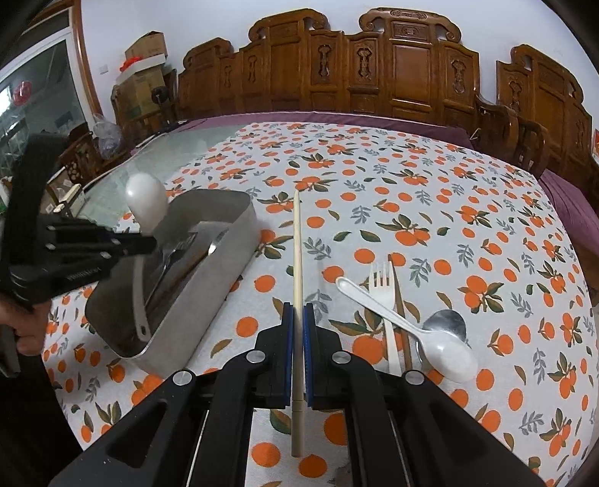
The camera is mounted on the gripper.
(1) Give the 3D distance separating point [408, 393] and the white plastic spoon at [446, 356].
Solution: about 12.2 centimeters
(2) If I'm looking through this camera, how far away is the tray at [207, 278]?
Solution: about 18.9 centimeters
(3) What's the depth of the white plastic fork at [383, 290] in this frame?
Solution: about 20.6 centimeters
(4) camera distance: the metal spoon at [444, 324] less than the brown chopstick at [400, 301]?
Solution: yes
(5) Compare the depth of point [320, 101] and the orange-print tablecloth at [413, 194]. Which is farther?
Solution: point [320, 101]
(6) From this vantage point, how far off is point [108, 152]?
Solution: about 128.3 centimeters
